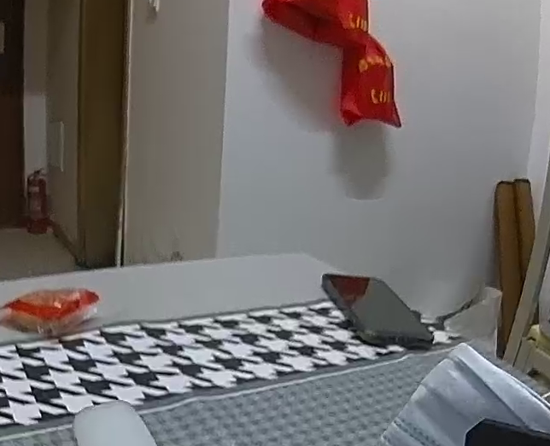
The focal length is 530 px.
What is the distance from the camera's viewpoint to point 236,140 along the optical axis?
4.891 ft

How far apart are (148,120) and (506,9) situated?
5.325 feet

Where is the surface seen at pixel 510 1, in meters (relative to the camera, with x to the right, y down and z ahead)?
(1.084, -1.053, 2.058)

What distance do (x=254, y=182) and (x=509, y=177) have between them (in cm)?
136.1

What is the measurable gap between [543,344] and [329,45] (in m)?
1.06

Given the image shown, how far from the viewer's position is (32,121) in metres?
3.56

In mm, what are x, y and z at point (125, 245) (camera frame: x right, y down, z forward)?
(-634, 87, 2201)

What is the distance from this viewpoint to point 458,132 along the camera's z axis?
2.00m

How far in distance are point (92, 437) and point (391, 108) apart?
5.386 feet

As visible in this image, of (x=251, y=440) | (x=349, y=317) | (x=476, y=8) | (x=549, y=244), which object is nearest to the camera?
(x=251, y=440)

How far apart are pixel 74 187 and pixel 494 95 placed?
2260 mm

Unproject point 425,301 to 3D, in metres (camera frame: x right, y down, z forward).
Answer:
(0.631, 0.291, 2.119)

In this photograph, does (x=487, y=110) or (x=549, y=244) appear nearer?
(x=549, y=244)

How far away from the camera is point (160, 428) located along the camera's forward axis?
0.30 meters

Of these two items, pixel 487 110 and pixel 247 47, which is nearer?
pixel 247 47

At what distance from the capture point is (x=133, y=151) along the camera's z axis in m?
2.07

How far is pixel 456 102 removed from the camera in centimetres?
196.7

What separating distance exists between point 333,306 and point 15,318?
1.044 feet

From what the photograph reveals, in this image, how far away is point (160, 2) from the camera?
1.78 m

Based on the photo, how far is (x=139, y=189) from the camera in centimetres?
203.6

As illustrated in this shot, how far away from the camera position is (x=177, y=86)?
67.15 inches

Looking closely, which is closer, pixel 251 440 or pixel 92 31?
pixel 251 440

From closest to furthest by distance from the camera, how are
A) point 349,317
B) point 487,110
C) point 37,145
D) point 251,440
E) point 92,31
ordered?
point 251,440
point 349,317
point 487,110
point 92,31
point 37,145
